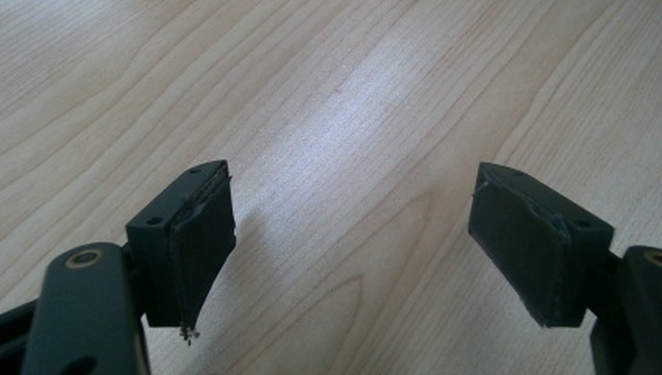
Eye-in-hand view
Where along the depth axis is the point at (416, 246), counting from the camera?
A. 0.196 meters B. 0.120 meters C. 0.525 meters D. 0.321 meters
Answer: B
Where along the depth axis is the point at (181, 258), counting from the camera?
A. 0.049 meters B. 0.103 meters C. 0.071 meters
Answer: C
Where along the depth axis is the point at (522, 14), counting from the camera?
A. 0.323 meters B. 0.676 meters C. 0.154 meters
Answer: C
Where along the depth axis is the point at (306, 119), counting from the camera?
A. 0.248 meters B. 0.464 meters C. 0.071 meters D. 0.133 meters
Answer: D
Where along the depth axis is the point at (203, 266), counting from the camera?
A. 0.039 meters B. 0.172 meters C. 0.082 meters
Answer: C
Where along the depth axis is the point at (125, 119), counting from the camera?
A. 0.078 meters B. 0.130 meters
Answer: B
